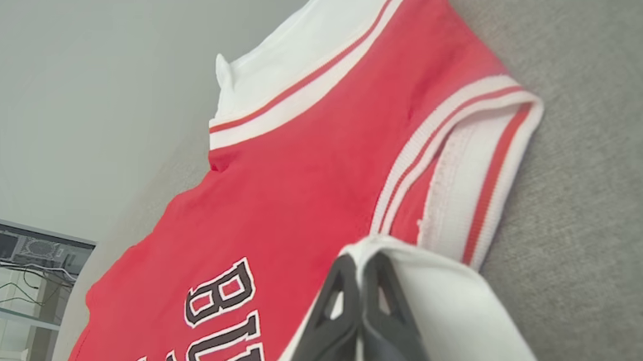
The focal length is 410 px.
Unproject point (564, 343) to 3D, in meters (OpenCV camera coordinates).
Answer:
(0.058, 0.039, 0.090)

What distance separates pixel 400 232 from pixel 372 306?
4.6 centimetres

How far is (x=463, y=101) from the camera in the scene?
4.83 inches

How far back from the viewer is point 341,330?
7.5 centimetres

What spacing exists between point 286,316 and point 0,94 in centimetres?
76.4

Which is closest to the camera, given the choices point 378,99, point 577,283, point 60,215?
point 577,283

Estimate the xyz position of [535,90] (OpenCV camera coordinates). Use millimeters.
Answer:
(64, -27, 121)

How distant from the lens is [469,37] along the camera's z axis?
0.473 feet

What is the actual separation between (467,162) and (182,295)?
19.5 cm

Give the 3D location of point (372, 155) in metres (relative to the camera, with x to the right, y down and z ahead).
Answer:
(0.019, -0.009, 0.152)

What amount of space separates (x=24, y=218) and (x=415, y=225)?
111.6 cm

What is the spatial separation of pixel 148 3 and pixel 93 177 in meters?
0.43

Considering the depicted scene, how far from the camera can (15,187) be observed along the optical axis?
0.89 metres

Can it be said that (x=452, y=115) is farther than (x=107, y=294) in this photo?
No

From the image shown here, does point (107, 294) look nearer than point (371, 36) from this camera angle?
No

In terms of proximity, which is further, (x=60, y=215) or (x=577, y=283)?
(x=60, y=215)

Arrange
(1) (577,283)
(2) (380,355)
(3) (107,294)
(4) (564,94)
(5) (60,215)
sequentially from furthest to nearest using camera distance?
(5) (60,215)
(3) (107,294)
(4) (564,94)
(1) (577,283)
(2) (380,355)

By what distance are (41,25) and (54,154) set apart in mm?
291

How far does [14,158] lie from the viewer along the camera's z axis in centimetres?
82.2

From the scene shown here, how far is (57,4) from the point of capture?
0.60 meters

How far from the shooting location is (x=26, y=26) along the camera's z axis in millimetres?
622

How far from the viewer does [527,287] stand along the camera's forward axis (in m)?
0.10

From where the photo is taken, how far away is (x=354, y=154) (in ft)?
0.53
